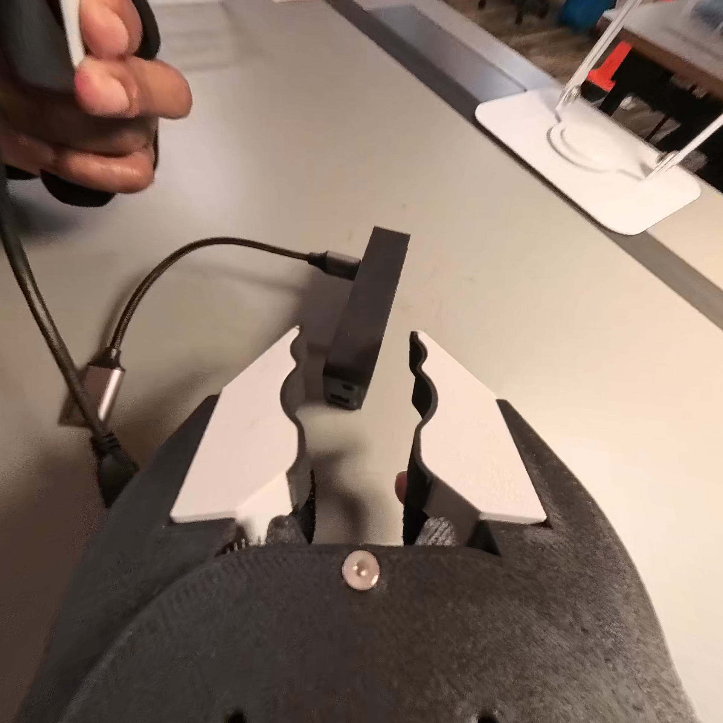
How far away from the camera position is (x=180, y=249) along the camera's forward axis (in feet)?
0.673

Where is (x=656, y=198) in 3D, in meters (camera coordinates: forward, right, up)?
(0.315, 0.306, 0.170)

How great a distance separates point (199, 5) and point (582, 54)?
12.817 feet

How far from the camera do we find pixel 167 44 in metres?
0.339

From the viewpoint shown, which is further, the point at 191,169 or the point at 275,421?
the point at 191,169

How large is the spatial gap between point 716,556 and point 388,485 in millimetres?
194

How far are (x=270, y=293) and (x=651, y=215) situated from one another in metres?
0.377

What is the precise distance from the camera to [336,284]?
0.227 m

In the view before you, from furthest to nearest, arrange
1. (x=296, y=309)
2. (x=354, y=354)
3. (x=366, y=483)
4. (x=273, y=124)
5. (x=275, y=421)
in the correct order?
(x=273, y=124) > (x=296, y=309) > (x=366, y=483) > (x=354, y=354) > (x=275, y=421)

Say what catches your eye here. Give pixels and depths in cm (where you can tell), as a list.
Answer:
- braided cable [170, 261]
- dark USB hub [371, 297]: 16.6 cm
- thick cable [43, 313]

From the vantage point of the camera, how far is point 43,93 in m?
0.130

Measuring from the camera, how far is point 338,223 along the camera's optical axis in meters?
0.254

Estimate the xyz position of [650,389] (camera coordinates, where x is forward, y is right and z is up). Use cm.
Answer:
(21.9, 20.9, -2.0)

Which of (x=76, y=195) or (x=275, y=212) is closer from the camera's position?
(x=76, y=195)

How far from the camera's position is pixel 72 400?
0.171 meters

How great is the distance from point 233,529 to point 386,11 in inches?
26.43

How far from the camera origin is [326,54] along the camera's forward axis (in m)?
0.370

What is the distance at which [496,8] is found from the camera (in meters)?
2.890
